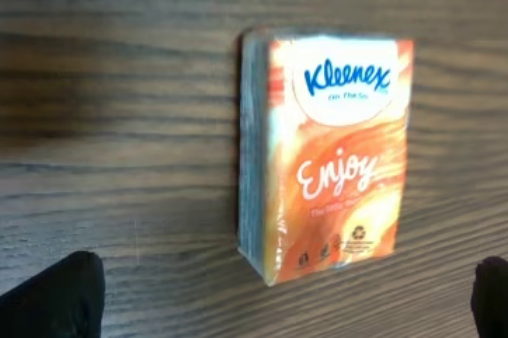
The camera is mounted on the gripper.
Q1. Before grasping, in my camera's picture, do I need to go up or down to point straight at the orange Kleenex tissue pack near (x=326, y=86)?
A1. up

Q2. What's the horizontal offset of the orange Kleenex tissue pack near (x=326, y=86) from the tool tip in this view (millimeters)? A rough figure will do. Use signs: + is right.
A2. 10

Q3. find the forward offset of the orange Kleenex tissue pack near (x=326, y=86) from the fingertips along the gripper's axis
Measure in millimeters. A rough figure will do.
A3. 51

